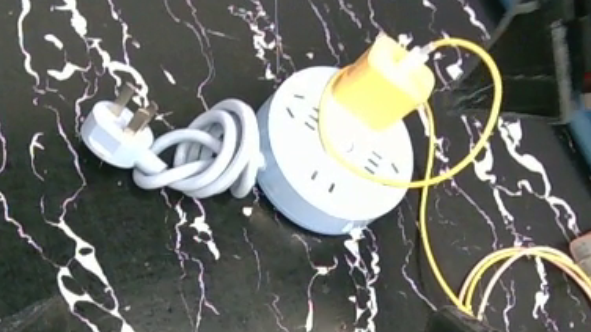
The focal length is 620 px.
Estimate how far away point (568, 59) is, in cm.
31.1
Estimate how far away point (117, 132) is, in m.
0.321
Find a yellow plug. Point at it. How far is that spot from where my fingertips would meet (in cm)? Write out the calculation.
Where the fingertips would meet: pixel (252, 315), depth: about 14.9 cm
Yellow plug: pixel (389, 81), depth: about 34.1 cm
Forward = object depth - fingertip depth = 34.1 - 14.9 = 19.2 cm
Right of the fingertips: about 7.4 cm
Down from the fingertips: about -10.5 cm
Straight-line distance = sqrt(forward^2 + right^2 + down^2) = sqrt(19.2^2 + 7.4^2 + (-10.5)^2) = 23.1 cm
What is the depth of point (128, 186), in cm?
34.5
